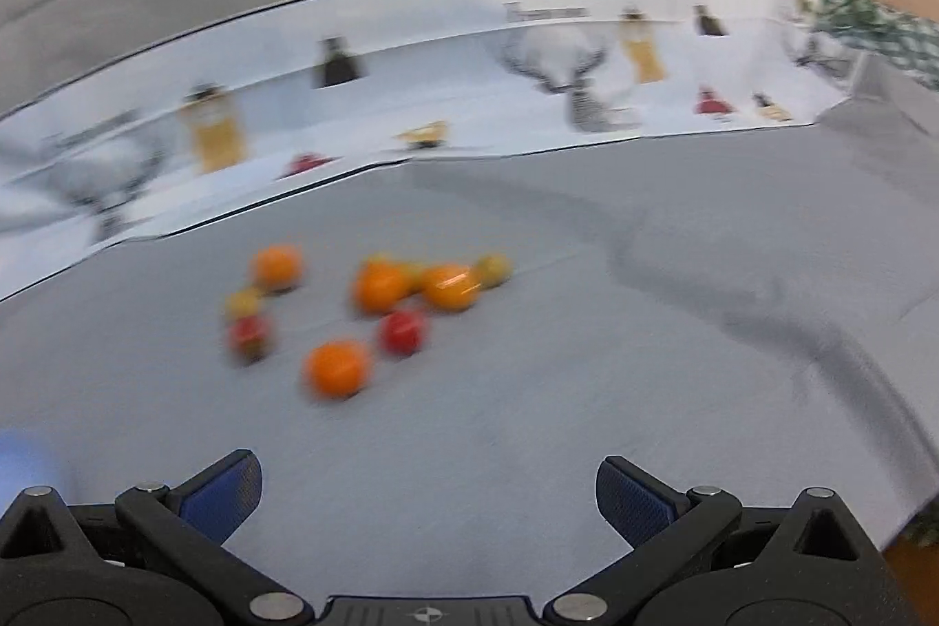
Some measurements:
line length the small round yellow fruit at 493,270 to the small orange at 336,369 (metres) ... 0.14
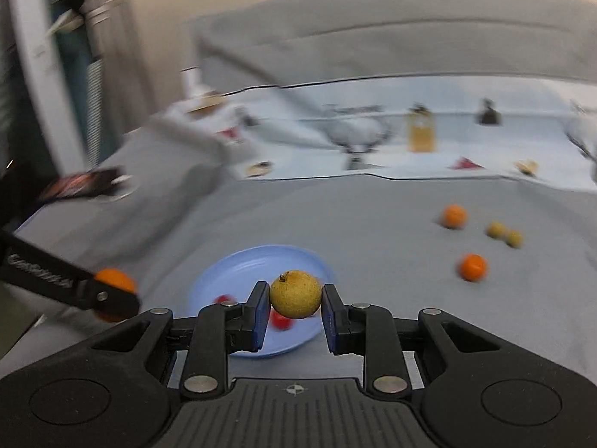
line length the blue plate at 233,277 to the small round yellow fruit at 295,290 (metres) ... 0.35
